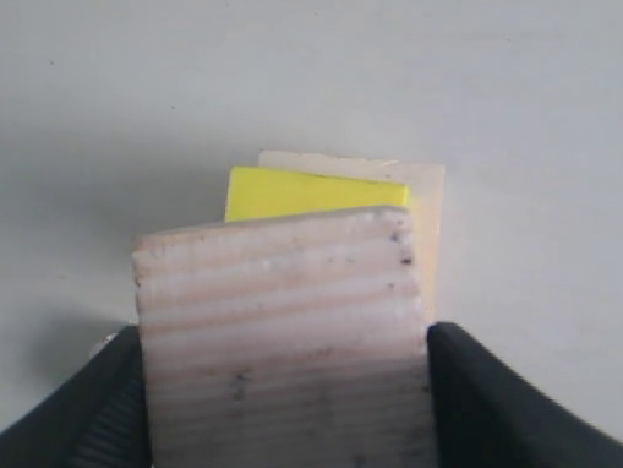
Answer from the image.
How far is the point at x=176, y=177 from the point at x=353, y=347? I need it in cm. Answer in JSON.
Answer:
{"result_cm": 28.5}
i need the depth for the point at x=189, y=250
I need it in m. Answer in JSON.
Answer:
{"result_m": 0.102}
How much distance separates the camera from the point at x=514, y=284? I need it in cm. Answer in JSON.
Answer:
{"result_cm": 32.1}
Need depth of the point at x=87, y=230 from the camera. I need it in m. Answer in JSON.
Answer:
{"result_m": 0.380}
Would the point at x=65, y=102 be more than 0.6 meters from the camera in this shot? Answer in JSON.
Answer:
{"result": false}
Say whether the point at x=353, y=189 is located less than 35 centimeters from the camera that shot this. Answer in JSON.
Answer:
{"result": true}
